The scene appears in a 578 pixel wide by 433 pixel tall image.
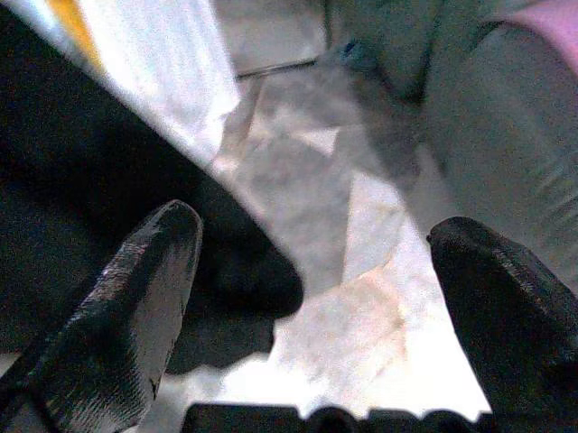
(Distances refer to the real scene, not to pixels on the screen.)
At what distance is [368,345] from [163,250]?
708 mm

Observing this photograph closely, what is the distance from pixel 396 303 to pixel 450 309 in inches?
27.65

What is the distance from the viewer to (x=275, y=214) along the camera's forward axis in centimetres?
88.7

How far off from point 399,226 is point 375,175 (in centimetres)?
15.4

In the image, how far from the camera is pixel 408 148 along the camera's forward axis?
0.959 meters

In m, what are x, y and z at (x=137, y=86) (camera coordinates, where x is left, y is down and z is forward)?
(0.229, -0.190, 0.553)

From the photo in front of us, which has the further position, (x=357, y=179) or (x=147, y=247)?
(x=357, y=179)

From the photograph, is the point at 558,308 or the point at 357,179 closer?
the point at 558,308

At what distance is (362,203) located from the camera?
886mm

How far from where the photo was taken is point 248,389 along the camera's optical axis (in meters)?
0.677

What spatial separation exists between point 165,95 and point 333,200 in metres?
0.458

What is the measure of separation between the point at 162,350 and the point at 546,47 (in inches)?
23.23

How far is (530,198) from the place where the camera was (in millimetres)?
530

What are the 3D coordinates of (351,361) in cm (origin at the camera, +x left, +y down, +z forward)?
(-12.0, 28.6, 69.8)

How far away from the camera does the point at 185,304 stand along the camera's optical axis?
92 mm

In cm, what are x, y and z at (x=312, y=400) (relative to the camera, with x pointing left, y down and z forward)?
(-4.2, 34.5, 66.4)

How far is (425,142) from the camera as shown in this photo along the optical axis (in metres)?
0.964

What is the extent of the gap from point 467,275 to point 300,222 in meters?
0.788

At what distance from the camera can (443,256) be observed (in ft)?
0.307

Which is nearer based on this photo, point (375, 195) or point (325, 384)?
point (325, 384)

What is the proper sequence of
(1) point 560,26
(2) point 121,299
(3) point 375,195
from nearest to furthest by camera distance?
(2) point 121,299
(1) point 560,26
(3) point 375,195

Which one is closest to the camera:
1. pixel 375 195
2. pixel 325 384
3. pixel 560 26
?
pixel 560 26

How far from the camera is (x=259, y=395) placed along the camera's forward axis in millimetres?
672
